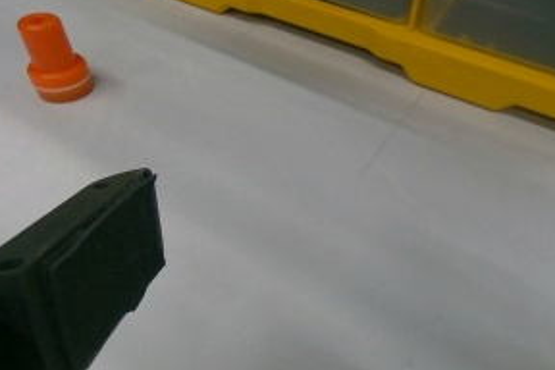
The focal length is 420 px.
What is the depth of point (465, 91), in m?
0.23
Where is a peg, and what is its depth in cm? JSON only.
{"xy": [52, 60], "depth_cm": 19.5}
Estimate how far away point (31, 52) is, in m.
0.19
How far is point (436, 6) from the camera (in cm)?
21.7
